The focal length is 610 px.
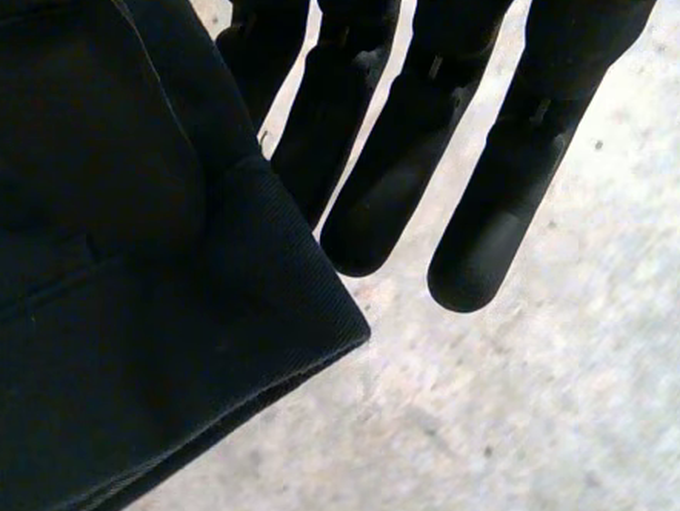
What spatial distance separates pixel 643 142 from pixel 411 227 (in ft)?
0.977

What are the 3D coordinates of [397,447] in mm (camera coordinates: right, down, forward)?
(63, 210, 663)

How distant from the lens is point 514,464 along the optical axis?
2.158ft

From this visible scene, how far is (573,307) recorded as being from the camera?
28.00 inches

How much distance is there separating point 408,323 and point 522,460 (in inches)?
7.47

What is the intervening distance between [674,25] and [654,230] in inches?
11.03

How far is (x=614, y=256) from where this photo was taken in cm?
73.0

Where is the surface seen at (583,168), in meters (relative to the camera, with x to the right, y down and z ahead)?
(0.290, -0.103, 0.765)

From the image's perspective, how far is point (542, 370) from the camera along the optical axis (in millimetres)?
689

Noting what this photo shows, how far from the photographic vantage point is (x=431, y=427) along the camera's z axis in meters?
0.670

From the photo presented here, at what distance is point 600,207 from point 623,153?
0.253 ft

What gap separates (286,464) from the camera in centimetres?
65.8

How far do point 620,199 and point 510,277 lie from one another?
0.165 m

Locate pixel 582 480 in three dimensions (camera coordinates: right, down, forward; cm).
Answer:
(25.5, 23.8, 65.2)

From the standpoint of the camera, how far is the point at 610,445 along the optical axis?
2.177ft

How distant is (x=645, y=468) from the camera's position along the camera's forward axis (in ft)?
2.153

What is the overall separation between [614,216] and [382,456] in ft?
1.278

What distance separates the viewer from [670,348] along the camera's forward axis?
27.41 inches
